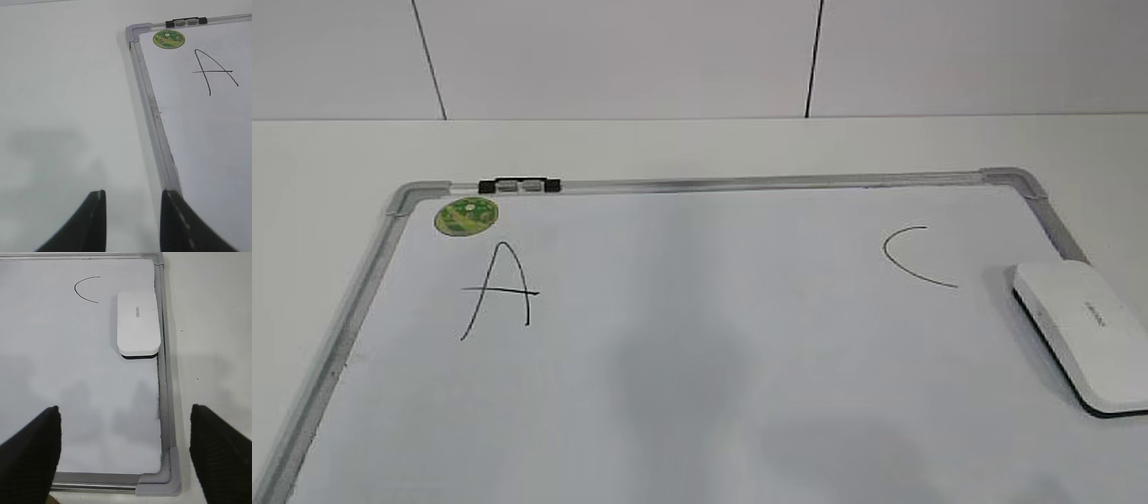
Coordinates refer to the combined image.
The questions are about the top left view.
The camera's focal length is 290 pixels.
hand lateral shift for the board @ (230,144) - 13.7 cm right
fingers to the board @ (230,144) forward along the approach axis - 27.9 cm
